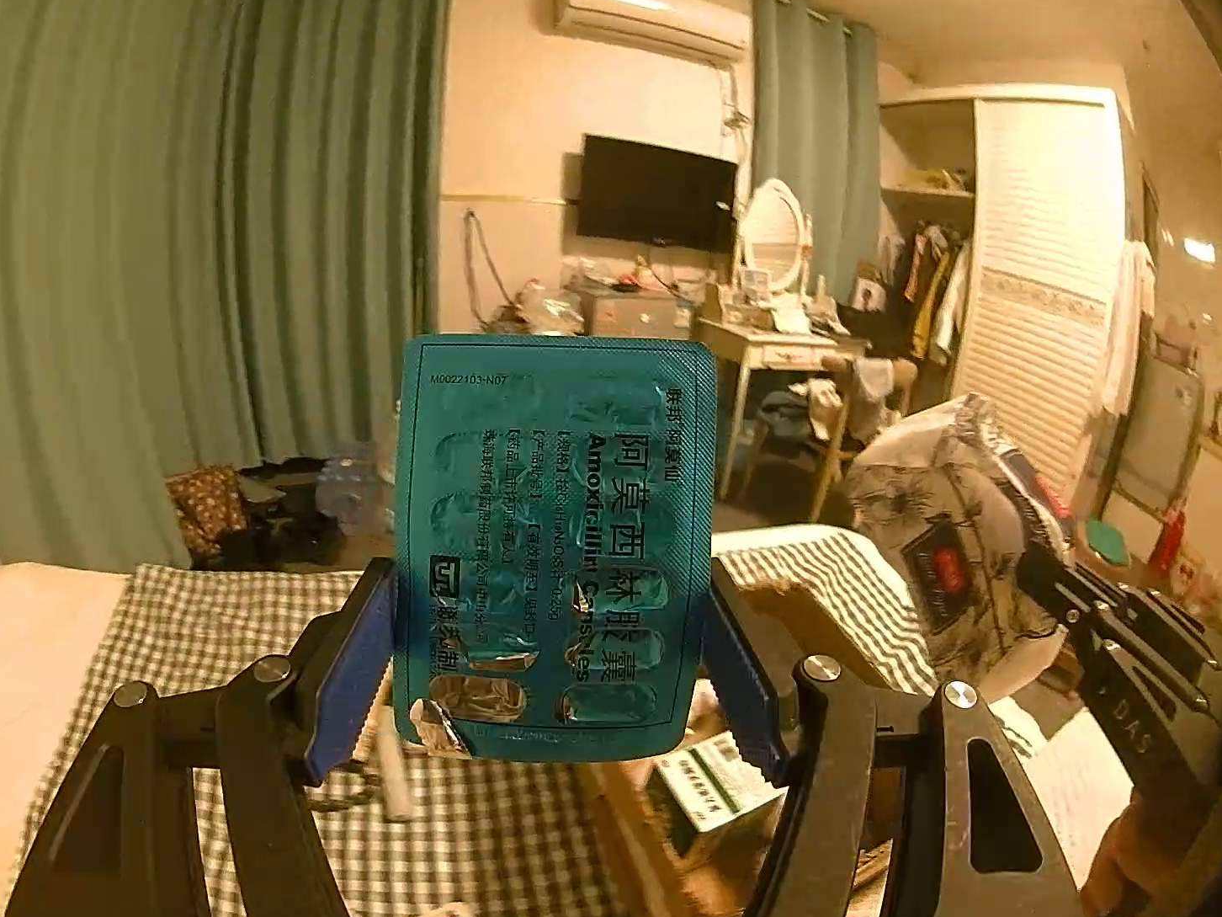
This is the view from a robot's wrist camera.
Input: Can I get the width of the teal blister pack at <556, 531>, in metres?
Output: That'd be about 0.065 m.
Input: What distance is the open cardboard box at <632, 826> from the camera at, in metres?
Output: Somewhere near 0.242 m.
Input: Of the two, the teal blister pack at <556, 531> and the green checked cover at <245, 641>, which is closest to the camera?
Output: Looks like the teal blister pack.
